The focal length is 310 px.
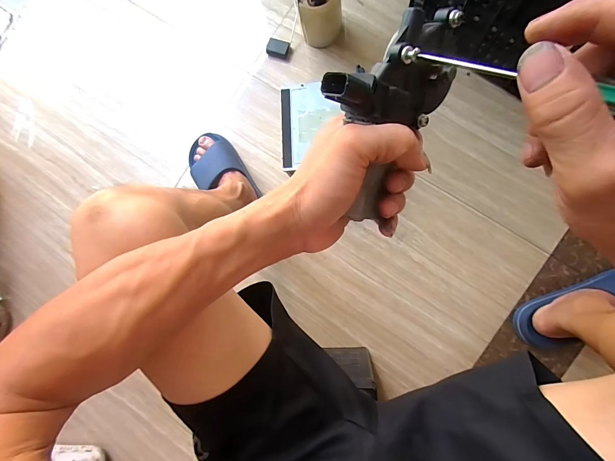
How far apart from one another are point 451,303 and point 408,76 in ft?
1.940

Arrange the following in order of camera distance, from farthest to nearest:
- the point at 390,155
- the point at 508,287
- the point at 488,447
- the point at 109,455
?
the point at 109,455
the point at 508,287
the point at 488,447
the point at 390,155

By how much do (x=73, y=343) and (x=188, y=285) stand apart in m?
0.079

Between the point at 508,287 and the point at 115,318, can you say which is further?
the point at 508,287

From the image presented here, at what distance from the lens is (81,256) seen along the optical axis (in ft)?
0.837

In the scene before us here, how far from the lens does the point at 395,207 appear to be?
0.735 feet

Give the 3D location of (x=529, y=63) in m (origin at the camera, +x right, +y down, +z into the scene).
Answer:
(0.102, -0.076, 0.142)

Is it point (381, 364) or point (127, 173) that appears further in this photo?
point (127, 173)

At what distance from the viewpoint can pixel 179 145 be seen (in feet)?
2.561

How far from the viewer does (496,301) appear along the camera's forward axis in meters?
0.661

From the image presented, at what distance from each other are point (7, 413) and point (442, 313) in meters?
0.690

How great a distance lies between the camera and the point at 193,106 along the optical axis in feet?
2.561

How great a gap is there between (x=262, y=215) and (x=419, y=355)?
62.5cm

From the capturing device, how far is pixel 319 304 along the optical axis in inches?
28.04

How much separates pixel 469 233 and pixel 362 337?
331mm

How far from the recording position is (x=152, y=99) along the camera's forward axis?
0.785 meters

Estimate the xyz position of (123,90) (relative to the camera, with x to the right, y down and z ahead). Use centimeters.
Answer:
(-47.2, -35.9, 79.8)

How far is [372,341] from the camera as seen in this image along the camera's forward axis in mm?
693

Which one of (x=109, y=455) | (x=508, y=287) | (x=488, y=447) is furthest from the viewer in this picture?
(x=109, y=455)

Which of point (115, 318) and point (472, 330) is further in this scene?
point (472, 330)

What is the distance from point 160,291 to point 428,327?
0.621m

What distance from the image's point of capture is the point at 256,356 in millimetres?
344

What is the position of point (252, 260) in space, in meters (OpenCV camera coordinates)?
(-0.040, 0.022, 0.228)
